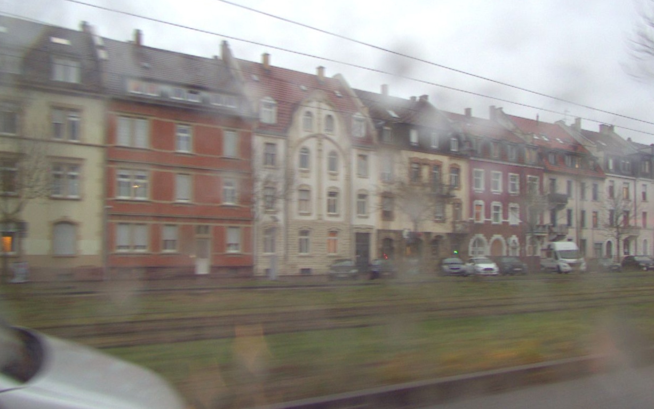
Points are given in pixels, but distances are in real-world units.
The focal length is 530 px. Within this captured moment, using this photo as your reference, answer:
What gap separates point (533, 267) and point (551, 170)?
2145 cm

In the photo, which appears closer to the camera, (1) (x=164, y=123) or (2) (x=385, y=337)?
(2) (x=385, y=337)

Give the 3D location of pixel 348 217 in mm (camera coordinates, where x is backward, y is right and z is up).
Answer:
(-45548, 1779, -1057)

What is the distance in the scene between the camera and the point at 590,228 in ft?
216

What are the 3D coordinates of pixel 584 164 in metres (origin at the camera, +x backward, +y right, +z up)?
(-27.83, 13.13, 1.91)

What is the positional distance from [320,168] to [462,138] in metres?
18.1

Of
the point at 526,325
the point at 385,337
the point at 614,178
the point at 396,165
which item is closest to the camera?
the point at 385,337

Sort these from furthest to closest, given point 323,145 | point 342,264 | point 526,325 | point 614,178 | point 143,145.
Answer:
point 614,178 > point 323,145 > point 143,145 > point 342,264 > point 526,325

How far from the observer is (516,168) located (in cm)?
5907

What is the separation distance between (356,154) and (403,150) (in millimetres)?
5166

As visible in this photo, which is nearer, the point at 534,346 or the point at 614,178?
the point at 534,346

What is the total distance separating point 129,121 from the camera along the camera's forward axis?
118 feet

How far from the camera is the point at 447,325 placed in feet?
30.9

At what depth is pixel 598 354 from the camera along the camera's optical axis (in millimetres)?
7063

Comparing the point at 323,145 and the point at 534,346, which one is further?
the point at 323,145

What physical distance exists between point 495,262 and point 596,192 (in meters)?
36.1

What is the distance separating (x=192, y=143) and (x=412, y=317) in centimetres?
3081

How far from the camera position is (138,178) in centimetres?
3608

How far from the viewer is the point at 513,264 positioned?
4092 centimetres

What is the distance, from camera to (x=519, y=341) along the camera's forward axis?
715 centimetres

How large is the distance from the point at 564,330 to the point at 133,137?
108 ft

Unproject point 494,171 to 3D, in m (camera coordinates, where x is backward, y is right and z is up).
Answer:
(-57.18, 17.67, 3.32)

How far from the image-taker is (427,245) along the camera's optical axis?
50.4 meters
